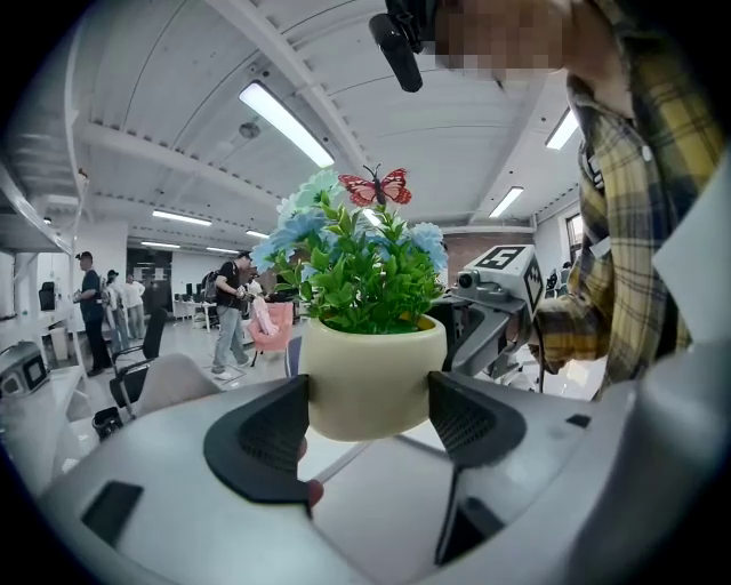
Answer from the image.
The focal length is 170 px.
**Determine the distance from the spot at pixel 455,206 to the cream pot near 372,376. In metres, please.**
around 4.82 meters

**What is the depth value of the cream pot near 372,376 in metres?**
around 0.07 meters

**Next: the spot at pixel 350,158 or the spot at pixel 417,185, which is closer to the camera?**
the spot at pixel 350,158

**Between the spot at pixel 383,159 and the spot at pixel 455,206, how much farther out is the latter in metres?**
around 1.32 meters

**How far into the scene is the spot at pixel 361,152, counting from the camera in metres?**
around 2.31 meters

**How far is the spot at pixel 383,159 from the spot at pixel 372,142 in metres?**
around 0.42 meters

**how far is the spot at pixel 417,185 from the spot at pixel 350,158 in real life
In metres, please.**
around 1.48 meters

